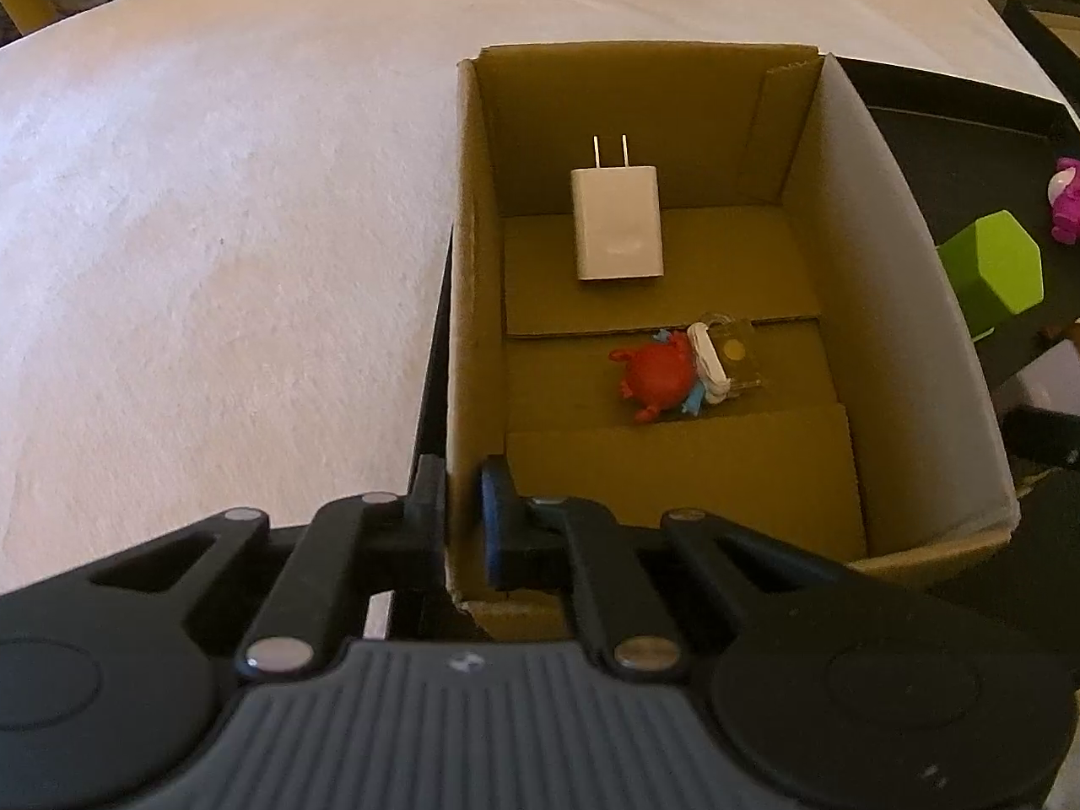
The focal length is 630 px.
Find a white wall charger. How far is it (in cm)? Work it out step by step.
Position in the image: (617, 222)
Opposite edges: (573, 210), (659, 204)
Size in pixels = √((659 - 573)² + (210 - 204)²) = 86 px
True size ≈ 3.6 cm
Distance from the camera = focal length · true size / size in pixels = 630 · 3.6 / 86 = 26.4 cm
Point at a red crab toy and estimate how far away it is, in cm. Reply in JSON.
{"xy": [652, 382], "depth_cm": 22.9}
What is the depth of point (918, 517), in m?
0.162
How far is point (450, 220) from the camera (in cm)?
32.4
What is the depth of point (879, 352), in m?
0.197
